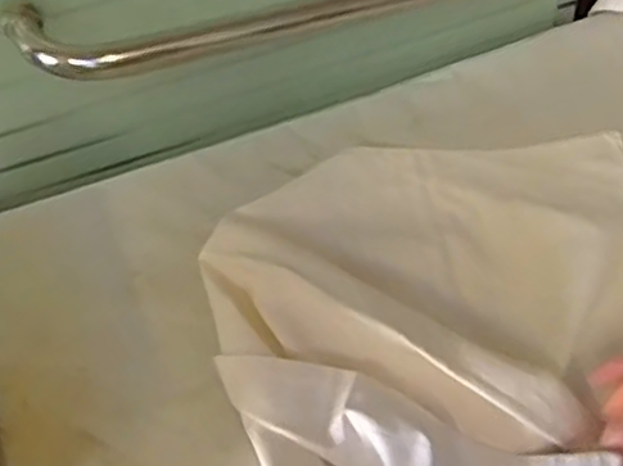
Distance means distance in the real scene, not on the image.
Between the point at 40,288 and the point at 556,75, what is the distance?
1.658ft

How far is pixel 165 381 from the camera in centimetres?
53.5

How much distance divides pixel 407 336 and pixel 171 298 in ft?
0.618

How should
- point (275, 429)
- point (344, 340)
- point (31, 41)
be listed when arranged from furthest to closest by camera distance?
point (31, 41) → point (344, 340) → point (275, 429)

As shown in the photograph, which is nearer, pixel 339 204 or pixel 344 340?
pixel 344 340

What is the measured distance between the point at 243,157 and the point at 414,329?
252mm

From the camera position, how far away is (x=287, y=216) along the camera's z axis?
23.80 inches

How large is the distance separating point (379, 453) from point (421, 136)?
1.132 feet

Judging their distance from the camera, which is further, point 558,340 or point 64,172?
point 64,172

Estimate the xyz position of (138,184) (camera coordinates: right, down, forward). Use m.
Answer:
(-0.142, -0.039, 0.657)

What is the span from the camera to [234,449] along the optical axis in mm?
498

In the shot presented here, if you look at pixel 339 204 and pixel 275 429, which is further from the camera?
pixel 339 204

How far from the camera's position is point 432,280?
0.577 metres

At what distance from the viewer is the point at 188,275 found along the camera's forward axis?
59.4cm

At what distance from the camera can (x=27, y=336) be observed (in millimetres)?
569

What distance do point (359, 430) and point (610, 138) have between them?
390 mm

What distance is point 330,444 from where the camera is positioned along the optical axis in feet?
1.533

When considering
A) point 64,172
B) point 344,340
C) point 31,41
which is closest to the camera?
point 344,340

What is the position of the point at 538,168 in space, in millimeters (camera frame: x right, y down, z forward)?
(199, -56, 658)

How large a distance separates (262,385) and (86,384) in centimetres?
13.7

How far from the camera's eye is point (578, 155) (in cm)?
67.4

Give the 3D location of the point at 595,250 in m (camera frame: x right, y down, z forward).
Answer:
(0.225, 0.014, 0.587)

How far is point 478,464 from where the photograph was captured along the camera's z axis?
46.2 cm
